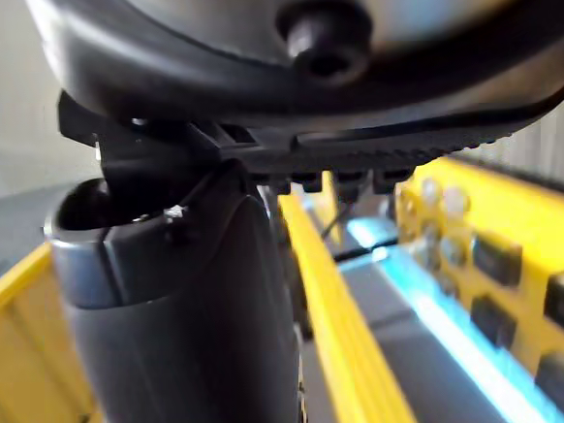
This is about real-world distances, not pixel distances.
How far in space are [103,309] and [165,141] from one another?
0.04 meters

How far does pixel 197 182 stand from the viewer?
0.07 meters

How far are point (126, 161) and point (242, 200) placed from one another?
27 millimetres

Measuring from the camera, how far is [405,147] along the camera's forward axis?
70 millimetres

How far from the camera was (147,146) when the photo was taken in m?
0.07

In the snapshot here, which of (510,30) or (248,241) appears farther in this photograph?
(248,241)

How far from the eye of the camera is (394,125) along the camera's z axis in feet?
0.20

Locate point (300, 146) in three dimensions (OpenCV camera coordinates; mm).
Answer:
(5, -16, 72)

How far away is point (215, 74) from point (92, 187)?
0.04 metres

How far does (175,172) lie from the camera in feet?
0.22

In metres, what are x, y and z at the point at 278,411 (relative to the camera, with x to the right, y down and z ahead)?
(-0.001, 0.052, 0.075)

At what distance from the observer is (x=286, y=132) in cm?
6.5

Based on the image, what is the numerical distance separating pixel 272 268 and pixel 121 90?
0.05 m

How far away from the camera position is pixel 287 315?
0.08m

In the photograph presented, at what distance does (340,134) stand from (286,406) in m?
0.07

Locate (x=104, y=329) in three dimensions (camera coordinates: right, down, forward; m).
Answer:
(-0.032, 0.021, 0.054)

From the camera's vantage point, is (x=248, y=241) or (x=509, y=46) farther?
(x=248, y=241)

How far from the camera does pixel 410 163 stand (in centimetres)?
7.9

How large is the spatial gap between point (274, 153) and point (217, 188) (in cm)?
2.1

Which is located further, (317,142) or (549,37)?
(317,142)

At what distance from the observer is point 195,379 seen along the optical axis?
0.06 metres
